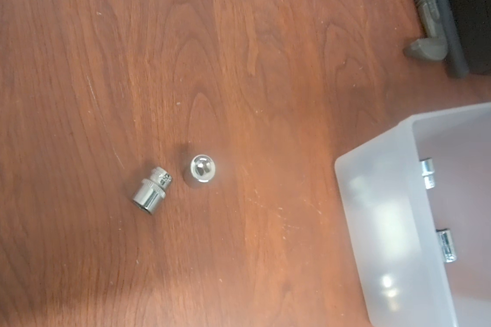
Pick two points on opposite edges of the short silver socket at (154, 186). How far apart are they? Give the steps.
Actual span ~ 2.6 cm
Edges: (140, 207), (165, 171)
Apparent span = sqrt((165 - 140)**2 + (207 - 171)**2) = 44 px
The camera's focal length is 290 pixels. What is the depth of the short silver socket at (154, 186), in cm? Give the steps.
Distance = focal length * actual span / apparent span = 290 * 2.6 / 44 = 17.1 cm
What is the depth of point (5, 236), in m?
0.163
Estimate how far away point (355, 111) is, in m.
0.256
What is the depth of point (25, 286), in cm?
16.3
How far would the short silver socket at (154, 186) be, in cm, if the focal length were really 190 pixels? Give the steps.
Distance = focal length * actual span / apparent span = 190 * 2.6 / 44 = 11.2 cm
